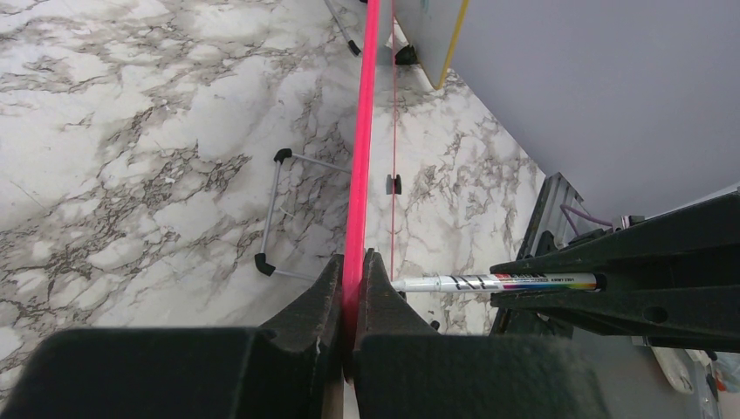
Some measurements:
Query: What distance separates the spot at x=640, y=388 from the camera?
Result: 0.665 m
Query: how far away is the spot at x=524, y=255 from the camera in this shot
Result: 0.647 m
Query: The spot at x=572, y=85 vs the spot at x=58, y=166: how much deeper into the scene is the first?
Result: 0.440 m
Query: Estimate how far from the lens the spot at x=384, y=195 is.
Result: 0.518 m
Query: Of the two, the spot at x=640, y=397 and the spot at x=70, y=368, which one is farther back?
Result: the spot at x=640, y=397
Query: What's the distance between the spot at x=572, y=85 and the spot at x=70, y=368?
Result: 0.881 m
